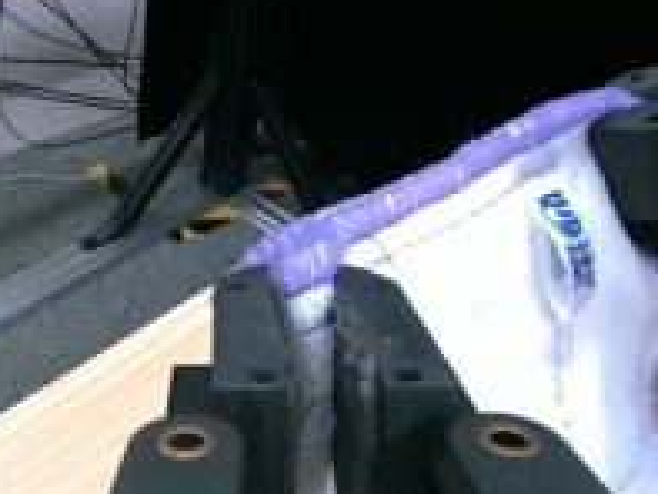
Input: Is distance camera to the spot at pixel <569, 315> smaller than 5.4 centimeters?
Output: no
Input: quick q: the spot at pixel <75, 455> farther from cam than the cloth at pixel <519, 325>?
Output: yes
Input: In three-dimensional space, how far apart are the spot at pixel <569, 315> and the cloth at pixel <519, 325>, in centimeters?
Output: 1.2 centimeters
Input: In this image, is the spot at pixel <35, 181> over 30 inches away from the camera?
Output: yes
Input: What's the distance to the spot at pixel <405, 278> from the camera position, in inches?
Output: 4.5 inches
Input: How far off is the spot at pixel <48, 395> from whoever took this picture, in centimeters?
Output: 41.1 centimeters
